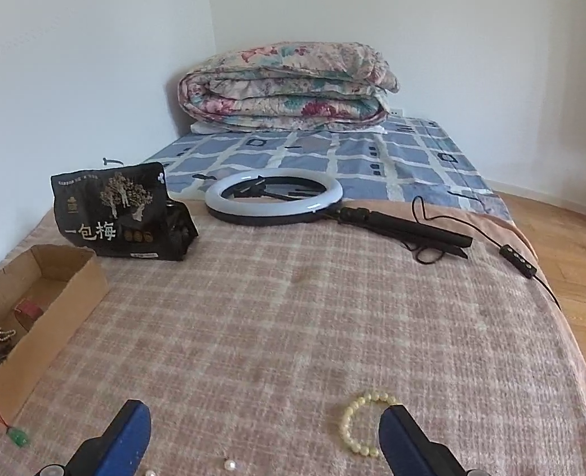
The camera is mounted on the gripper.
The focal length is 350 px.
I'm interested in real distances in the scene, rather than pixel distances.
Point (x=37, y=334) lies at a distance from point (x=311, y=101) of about 108.2cm.
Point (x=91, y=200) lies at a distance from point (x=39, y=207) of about 31.8cm.
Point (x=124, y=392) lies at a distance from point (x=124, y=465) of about 25.6cm.
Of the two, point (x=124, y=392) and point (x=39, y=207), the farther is point (x=39, y=207).
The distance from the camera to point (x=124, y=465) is 7.0cm.
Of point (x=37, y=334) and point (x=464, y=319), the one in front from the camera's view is point (x=37, y=334).
